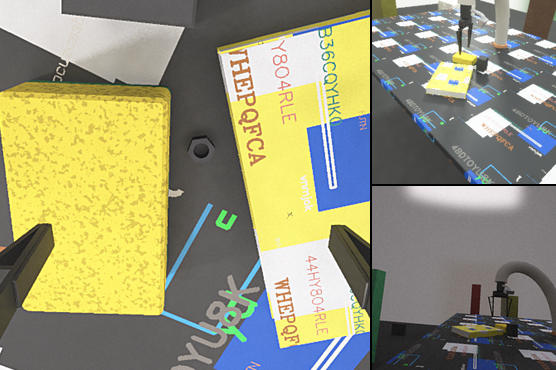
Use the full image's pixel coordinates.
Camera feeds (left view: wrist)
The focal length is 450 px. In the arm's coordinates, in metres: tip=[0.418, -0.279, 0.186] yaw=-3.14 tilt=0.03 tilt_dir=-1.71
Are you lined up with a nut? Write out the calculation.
Nut: pixel (201, 157)
Where the gripper would land: (190, 159)
Gap right in the image ≈ 0.006 m
Gap up in the image ≈ 0.003 m
Image right, in the arm's axes = (cos(yaw), sin(yaw)) = (cos(-3.14), sin(-3.14)) = (-1.000, -0.002)
Image up, in the arm's axes = (-sin(yaw), cos(yaw)) = (0.002, -1.000)
Move = gap right * image right + gap up * image up = 0.006 * (-1.000, -0.002) + 0.003 * (0.002, -1.000) = (-0.006, -0.003) m
New position = tip + move = (0.418, -0.279) + (-0.006, -0.003) = (0.412, -0.282) m
Distance to move = sqrt((-0.006)^2 + (-0.003)^2) = 0.007 m
Lined up (within 0.02 m)? 0.007 < 0.02, so yes
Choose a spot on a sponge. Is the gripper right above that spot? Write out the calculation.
Sponge: pixel (91, 191)
Where the gripper would land: (190, 159)
Gap right in the image ≈ -0.046 m
Gap up in the image ≈ -0.002 m
Image right, in the arm's axes = (cos(yaw), sin(yaw)) = (cos(-3.14), sin(-3.14)) = (-1.000, -0.002)
Image up, in the arm's axes = (-sin(yaw), cos(yaw)) = (0.002, -1.000)
Move = gap right * image right + gap up * image up = -0.046 * (-1.000, -0.002) + (-0.002) * (0.002, -1.000) = (0.046, 0.002) m
New position = tip + move = (0.418, -0.279) + (0.046, 0.002) = (0.464, -0.277) m
Distance to move = sqrt(0.046^2 + 0.002^2) = 0.046 m
Lined up (within 0.02 m)? 0.046 >= 0.02, so no
